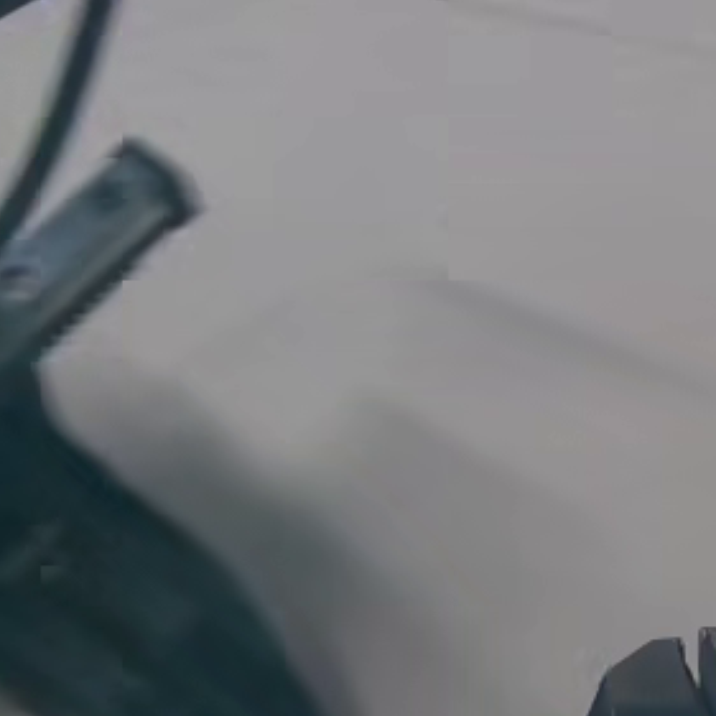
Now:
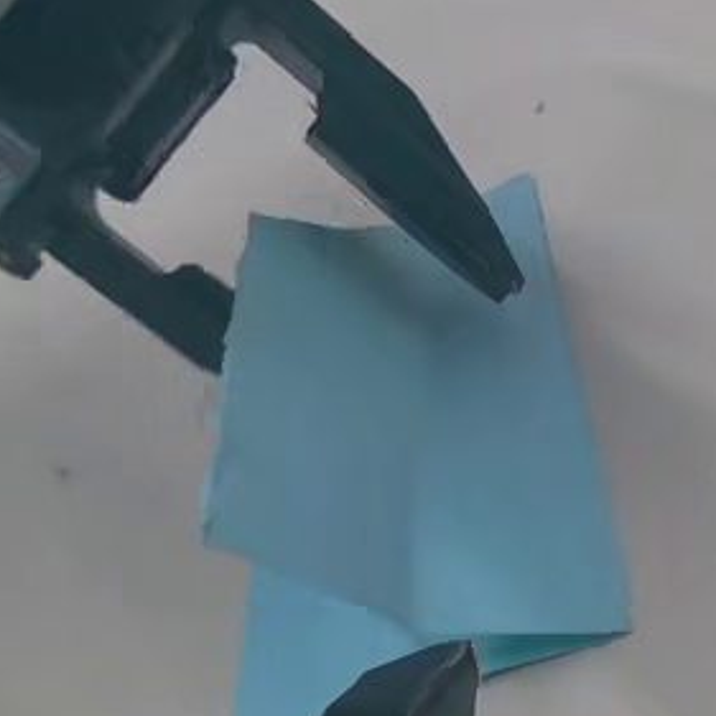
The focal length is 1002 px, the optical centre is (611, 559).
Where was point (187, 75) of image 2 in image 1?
moved
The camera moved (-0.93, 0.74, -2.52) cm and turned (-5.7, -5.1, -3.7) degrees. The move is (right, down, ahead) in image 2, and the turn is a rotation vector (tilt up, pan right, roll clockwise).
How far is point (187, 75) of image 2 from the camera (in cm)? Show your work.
Match in image 1: it moved, so can't triangulate
Estimated depth ≈ 17.0 cm
